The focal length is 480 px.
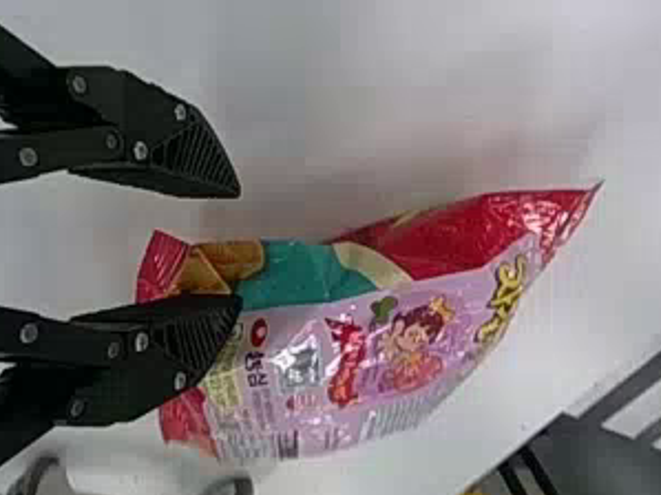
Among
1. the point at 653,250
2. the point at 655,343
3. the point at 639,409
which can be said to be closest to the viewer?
the point at 653,250

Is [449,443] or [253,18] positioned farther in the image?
[449,443]

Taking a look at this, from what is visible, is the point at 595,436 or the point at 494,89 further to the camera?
the point at 595,436

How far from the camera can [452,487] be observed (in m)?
0.543

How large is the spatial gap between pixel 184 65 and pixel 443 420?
37.3 cm

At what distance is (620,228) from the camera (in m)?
0.339

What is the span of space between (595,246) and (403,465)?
286 mm

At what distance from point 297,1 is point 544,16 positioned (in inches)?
4.81

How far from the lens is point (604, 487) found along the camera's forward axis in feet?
11.171

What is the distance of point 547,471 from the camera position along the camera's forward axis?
2.800 m

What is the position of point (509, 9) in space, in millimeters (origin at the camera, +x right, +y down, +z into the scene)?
(86, -115, 220)

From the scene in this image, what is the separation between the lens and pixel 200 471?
0.385 metres

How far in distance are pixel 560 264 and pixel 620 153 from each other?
94 millimetres

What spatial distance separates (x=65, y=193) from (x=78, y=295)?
6.0 centimetres

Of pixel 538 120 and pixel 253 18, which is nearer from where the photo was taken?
pixel 253 18

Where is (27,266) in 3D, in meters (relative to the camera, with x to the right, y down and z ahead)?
(-0.147, 0.009, 0.255)

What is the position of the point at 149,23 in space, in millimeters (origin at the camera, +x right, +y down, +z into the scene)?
(-74, -93, 207)

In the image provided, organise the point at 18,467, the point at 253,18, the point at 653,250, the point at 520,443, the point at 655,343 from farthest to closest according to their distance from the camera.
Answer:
the point at 655,343 → the point at 520,443 → the point at 653,250 → the point at 18,467 → the point at 253,18

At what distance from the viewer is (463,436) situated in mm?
474

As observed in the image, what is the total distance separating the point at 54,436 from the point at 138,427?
0.046 meters

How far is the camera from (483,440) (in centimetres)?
49.4

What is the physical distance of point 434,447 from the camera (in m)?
0.472

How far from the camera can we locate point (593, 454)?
9.398 feet
